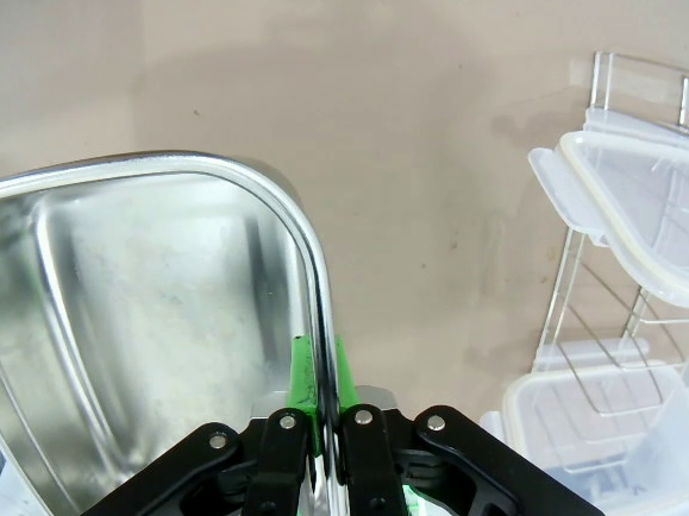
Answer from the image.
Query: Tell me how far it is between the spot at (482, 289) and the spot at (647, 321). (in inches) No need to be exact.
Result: 7
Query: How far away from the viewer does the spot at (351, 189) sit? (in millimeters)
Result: 277
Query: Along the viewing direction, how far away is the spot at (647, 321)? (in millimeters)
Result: 311
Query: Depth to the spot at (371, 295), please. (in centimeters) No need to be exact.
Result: 31
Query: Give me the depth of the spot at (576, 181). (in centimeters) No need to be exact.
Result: 18
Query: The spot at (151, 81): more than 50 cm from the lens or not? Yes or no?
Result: no
